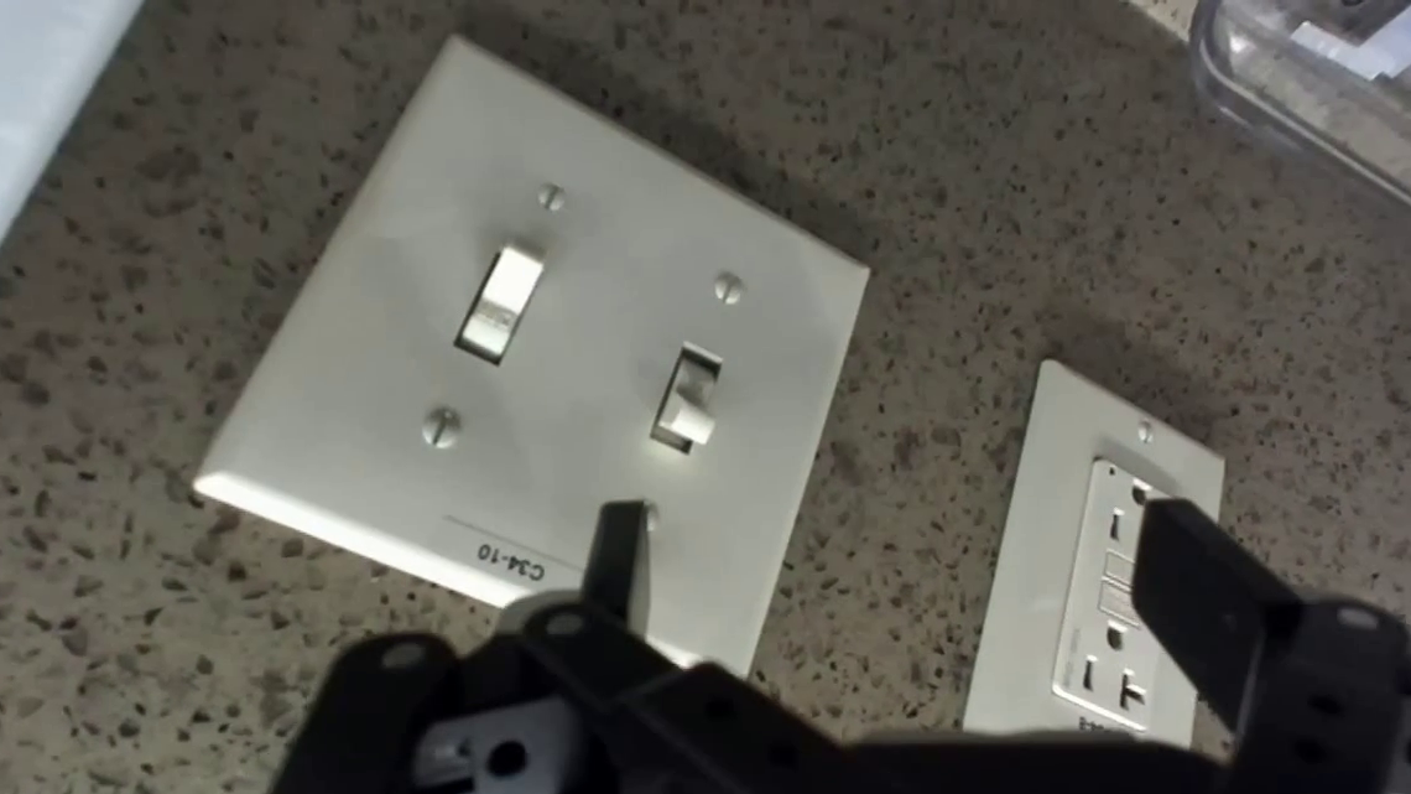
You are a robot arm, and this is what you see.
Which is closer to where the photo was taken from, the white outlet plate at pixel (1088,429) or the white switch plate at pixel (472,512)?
The white switch plate is nearer.

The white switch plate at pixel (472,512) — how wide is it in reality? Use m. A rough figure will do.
The white switch plate at pixel (472,512): about 0.12 metres.

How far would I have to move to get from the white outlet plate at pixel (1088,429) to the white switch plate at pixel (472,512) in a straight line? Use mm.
Roughly 169 millimetres.

